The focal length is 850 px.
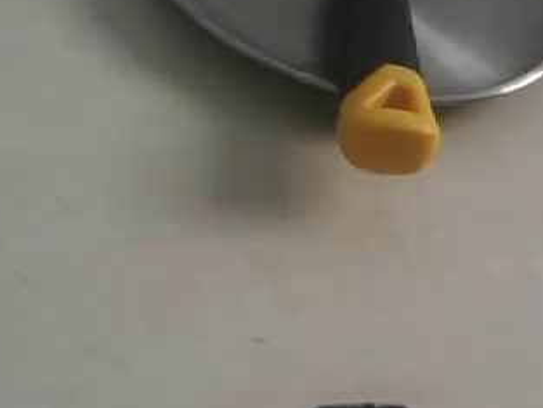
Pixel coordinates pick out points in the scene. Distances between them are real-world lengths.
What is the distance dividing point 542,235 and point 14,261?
175 millimetres

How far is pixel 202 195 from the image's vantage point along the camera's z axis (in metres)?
0.286

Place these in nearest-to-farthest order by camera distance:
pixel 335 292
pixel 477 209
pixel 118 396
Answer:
pixel 118 396, pixel 335 292, pixel 477 209

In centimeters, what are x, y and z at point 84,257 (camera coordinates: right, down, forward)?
(-5.6, 1.6, 26.3)

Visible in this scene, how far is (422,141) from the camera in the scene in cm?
25.7

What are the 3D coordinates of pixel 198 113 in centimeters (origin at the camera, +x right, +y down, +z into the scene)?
(-2.6, -3.2, 31.2)

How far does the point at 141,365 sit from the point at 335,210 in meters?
0.087

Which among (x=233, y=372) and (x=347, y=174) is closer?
(x=233, y=372)

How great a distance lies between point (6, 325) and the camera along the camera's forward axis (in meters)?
0.245

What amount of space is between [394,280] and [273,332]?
1.81 inches

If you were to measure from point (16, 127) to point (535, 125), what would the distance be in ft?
0.635

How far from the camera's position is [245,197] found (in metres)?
0.289

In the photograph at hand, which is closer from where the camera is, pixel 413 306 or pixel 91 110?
pixel 413 306

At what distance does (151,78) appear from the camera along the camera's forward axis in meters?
0.320

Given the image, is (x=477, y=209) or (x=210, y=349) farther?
(x=477, y=209)

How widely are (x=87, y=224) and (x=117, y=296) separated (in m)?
0.028

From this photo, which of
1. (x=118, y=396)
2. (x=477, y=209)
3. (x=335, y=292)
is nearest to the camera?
(x=118, y=396)

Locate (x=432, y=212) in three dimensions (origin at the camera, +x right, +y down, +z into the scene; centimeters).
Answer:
(5.7, 0.3, 29.6)

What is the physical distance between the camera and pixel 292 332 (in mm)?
255

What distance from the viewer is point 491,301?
0.273 meters

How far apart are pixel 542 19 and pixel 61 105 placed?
206 millimetres

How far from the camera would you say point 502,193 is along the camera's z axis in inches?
12.12

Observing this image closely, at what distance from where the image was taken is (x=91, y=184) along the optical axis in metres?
0.283
